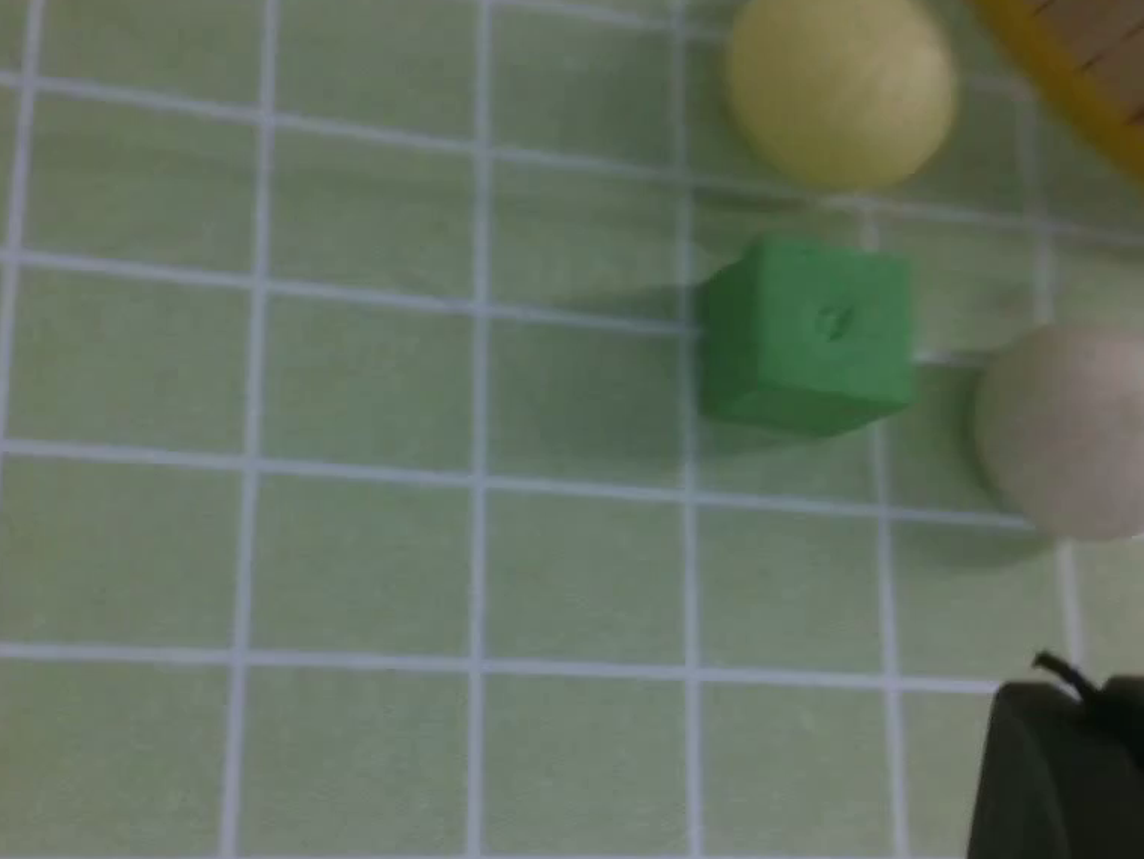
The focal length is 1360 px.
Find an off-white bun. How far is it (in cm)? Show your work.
Position in the image: (1088, 429)
Opposite edges: (1091, 326), (1091, 541)
Size in pixels = 541 − 326 = 215 px
Actual size ≈ 5.4 cm
Depth = focal length × actual size ÷ size in pixels = 1360 × 5.4 ÷ 215 = 34.2 cm
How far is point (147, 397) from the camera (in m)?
0.288
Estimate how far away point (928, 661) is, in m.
0.326
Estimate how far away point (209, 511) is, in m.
0.285
